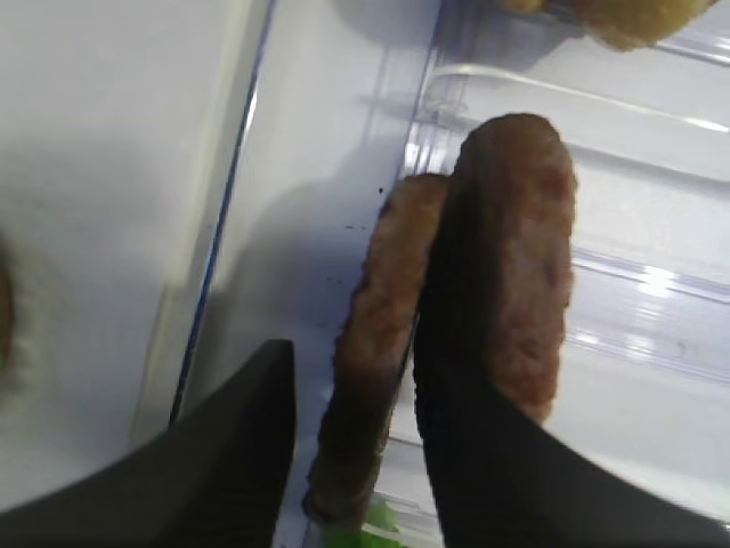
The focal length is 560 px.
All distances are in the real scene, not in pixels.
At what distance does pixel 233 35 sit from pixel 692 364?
7.85 inches

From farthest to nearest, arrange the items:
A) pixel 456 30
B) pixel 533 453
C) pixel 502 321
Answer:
pixel 456 30
pixel 502 321
pixel 533 453

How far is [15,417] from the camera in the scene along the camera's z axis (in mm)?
208

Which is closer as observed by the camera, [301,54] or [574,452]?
[574,452]

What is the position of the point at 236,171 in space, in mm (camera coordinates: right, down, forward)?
(-47, -31, 200)

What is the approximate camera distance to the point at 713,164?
0.194m

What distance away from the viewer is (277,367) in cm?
10.3

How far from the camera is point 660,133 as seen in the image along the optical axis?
19.4 centimetres

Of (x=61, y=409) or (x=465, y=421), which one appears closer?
(x=465, y=421)

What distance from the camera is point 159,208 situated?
20.1 centimetres

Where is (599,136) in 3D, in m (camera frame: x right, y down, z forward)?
(0.081, -0.042, 0.195)

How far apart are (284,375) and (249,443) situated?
2.4 centimetres

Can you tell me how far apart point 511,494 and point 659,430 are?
16.7 centimetres

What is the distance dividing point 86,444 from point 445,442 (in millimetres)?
164

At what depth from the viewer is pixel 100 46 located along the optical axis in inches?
7.76

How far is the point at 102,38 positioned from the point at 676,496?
0.262 m

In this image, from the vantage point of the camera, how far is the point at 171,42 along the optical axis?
196mm

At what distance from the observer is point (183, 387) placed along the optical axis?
0.207 metres

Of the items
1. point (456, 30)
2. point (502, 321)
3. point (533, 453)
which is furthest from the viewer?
point (456, 30)

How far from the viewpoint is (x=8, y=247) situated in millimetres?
203

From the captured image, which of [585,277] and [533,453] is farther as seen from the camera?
[585,277]

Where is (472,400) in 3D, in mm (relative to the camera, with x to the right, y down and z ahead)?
(17, 24, 92)

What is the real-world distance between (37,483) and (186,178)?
5.03 inches
